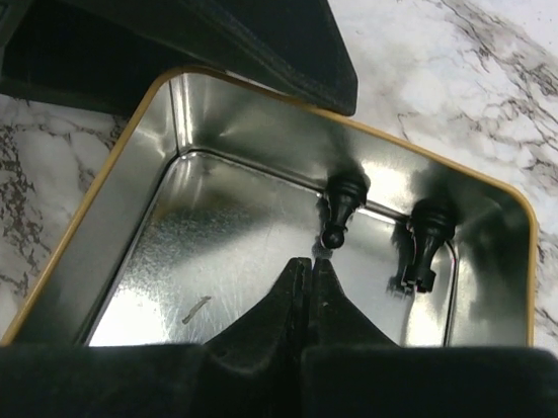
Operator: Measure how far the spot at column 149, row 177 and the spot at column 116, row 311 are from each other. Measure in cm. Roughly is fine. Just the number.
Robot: 4
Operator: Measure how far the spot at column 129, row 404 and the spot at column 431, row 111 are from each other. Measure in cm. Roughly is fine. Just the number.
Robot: 19
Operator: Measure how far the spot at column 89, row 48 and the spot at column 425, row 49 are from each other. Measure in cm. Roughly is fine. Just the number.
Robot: 15
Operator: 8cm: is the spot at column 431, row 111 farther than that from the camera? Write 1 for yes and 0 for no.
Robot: 1
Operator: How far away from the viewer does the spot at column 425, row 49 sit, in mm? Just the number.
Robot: 206
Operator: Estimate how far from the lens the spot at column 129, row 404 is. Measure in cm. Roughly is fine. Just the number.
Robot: 3
